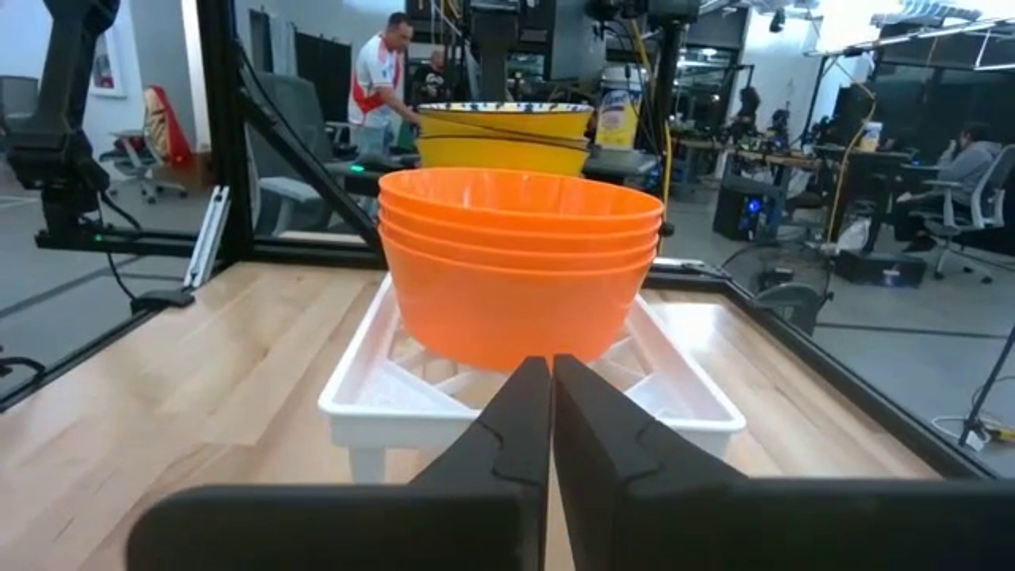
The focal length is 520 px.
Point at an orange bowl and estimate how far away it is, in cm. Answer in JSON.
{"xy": [492, 316], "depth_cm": 18.6}
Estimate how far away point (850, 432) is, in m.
0.448
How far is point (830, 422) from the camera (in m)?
0.462
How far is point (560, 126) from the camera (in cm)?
30.7
